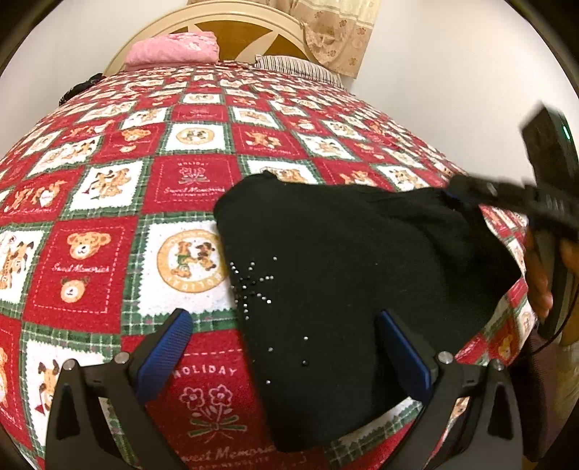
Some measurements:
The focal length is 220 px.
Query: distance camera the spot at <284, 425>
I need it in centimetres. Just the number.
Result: 7.6
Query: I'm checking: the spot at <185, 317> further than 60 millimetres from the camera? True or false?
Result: True.
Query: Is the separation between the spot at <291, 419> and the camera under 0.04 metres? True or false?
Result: False.
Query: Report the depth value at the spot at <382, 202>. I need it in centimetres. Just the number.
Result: 16.8
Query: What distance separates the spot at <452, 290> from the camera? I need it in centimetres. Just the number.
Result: 12.7
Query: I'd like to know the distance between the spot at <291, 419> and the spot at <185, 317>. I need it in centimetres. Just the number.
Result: 7.1
